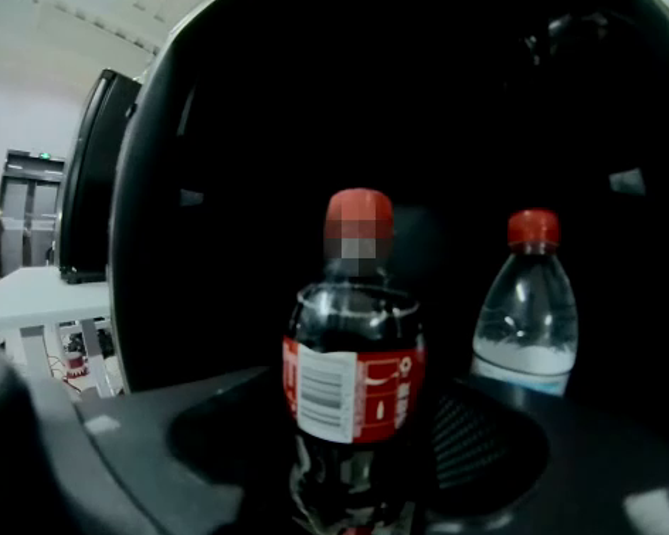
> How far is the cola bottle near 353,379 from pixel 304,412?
The segment joining the cola bottle near 353,379 and pixel 304,412 has a length of 26 mm.
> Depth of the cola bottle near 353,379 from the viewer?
Seen from the camera, the cola bottle near 353,379 lies at a depth of 63 mm.
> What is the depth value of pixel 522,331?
In this image, the depth of pixel 522,331 is roughly 86 mm.
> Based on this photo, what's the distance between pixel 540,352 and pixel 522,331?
A string stretched from pixel 540,352 to pixel 522,331 would measure 15 mm.
